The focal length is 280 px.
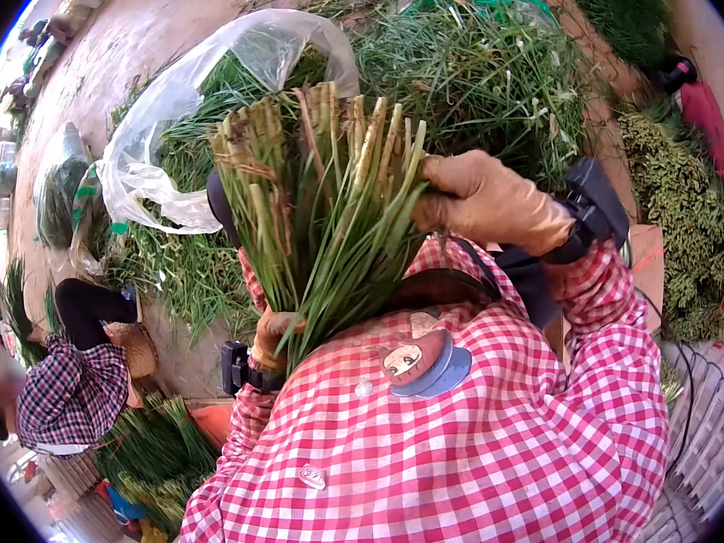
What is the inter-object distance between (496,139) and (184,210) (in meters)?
0.650

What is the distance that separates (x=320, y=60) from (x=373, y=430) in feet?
2.030

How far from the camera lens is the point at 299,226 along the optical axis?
24.1 cm

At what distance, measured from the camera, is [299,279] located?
0.833 feet

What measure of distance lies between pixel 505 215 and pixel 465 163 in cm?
4.6

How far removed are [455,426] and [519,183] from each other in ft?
0.558

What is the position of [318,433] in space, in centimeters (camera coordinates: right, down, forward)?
(-3.2, 11.6, 17.5)

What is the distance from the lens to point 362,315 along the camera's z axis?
279 mm

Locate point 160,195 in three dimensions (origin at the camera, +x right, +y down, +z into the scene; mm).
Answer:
(-437, -158, 473)

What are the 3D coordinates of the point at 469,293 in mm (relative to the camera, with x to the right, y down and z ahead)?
(123, 26, 307)

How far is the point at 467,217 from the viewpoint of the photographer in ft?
0.616

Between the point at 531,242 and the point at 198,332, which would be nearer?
the point at 531,242

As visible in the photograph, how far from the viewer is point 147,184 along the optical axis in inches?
18.74

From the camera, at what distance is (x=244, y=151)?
8.15 inches

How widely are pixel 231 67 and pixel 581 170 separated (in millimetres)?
707

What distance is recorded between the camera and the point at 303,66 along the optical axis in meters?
0.460

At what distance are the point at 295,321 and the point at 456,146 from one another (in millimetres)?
439

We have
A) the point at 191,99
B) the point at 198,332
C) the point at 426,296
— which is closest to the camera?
the point at 426,296

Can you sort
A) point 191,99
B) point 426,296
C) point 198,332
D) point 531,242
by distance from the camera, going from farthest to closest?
point 198,332
point 191,99
point 426,296
point 531,242

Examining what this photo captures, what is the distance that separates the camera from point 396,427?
15.6cm

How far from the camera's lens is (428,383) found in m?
0.183

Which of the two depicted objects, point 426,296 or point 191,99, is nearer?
point 426,296
